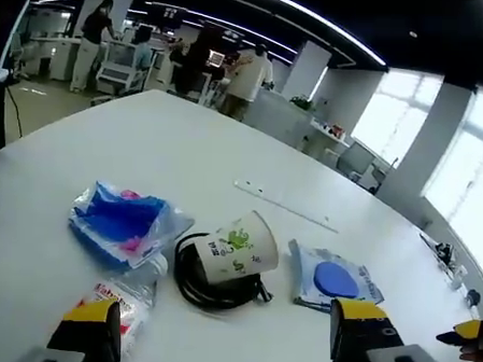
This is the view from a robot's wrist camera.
The true width of the paper cup is 3.1 inches.
In camera coordinates, the paper cup has a depth of 9.1 inches.
